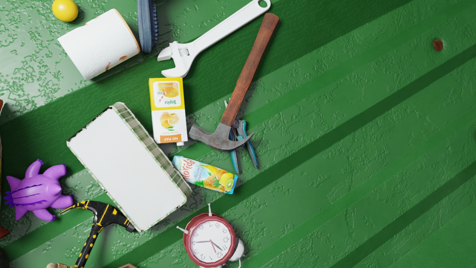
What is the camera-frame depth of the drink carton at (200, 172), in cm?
63.5
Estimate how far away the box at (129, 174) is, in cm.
58.2
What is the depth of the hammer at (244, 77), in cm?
66.6
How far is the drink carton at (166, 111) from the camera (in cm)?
62.4
